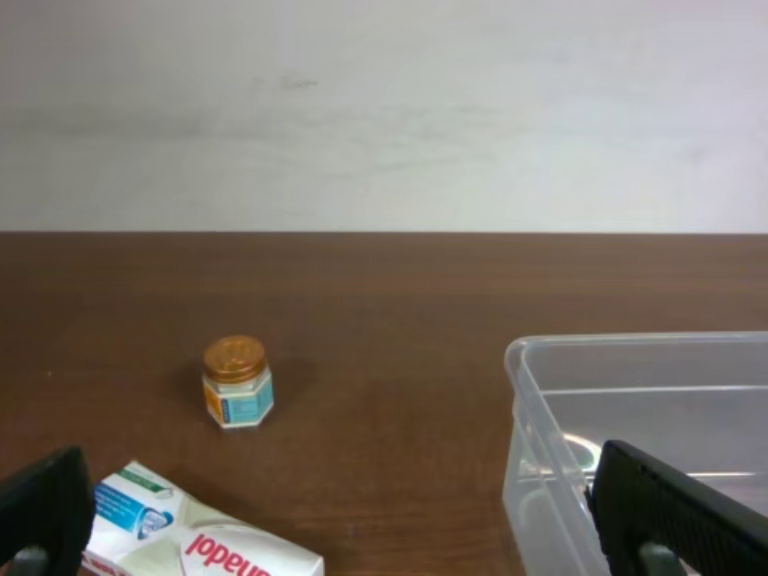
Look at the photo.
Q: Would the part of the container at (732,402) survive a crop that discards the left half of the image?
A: yes
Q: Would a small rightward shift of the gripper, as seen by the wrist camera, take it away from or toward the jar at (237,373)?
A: away from
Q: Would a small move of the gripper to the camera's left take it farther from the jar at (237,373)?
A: no
